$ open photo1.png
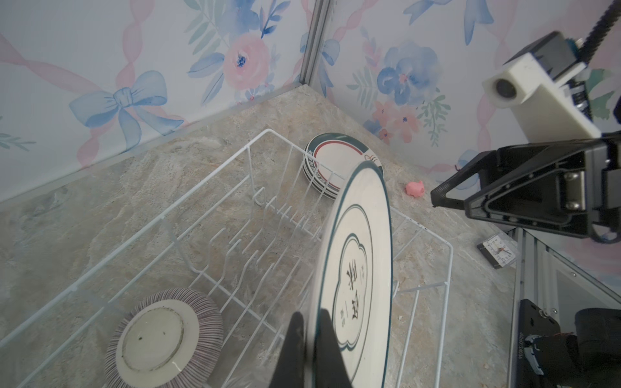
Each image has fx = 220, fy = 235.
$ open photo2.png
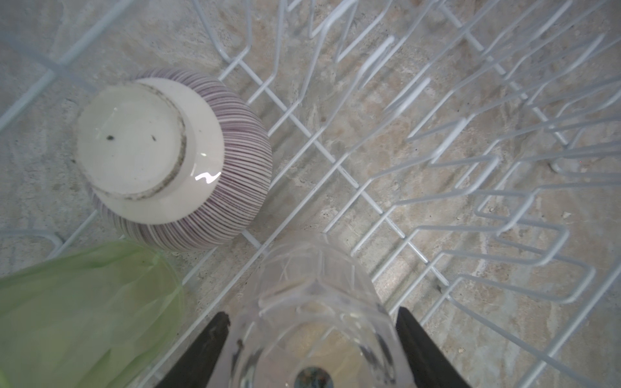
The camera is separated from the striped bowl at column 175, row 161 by 9.8 centimetres.
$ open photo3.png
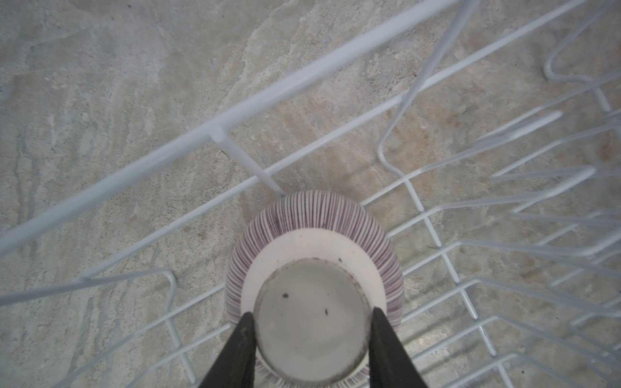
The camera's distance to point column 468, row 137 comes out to 17.3 centimetres.
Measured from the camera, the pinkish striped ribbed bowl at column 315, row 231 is 9.4 centimetres away.
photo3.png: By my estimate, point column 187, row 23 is 18.2 centimetres from the camera.
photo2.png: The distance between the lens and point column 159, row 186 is 9.8 centimetres.
